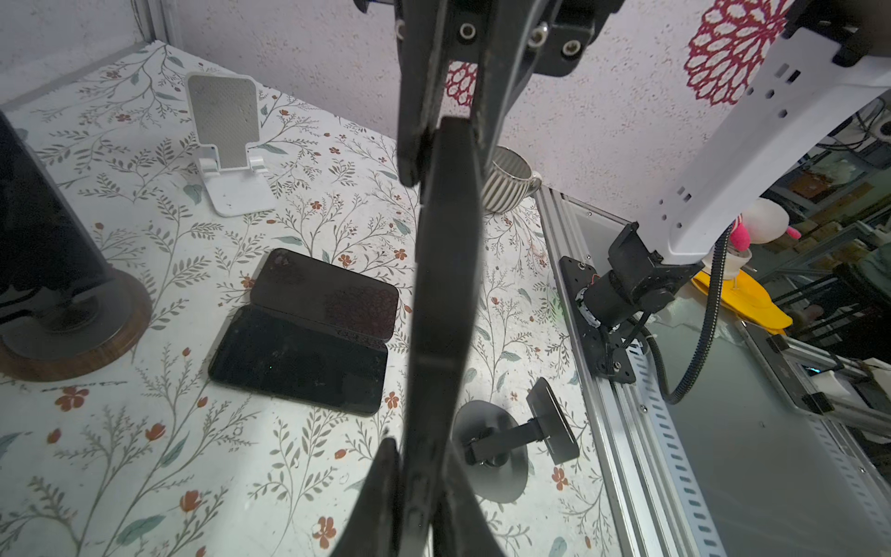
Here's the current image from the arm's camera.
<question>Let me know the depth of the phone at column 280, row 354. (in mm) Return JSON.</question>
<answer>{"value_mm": 281}</answer>
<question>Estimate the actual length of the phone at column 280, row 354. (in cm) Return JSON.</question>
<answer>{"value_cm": 14.6}</answer>
